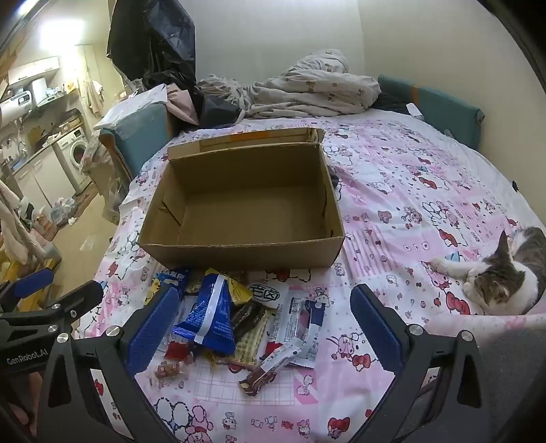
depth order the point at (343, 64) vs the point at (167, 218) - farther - The point at (343, 64)
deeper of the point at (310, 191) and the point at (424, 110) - The point at (424, 110)
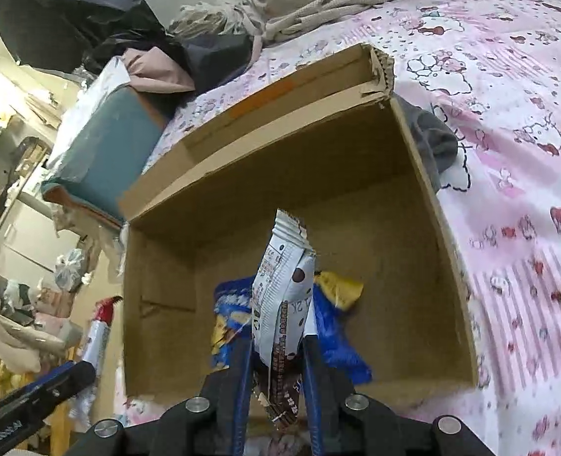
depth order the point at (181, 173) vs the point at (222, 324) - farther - The point at (181, 173)
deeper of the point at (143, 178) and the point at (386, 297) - The point at (143, 178)
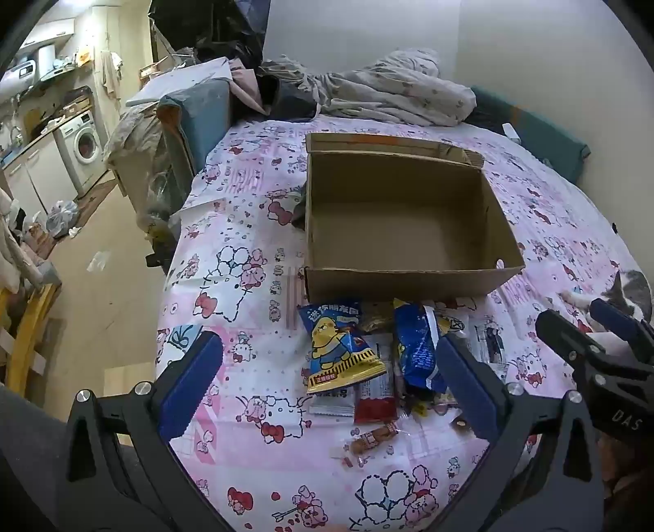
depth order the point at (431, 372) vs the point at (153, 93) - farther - The point at (153, 93)
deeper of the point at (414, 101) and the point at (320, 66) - The point at (320, 66)
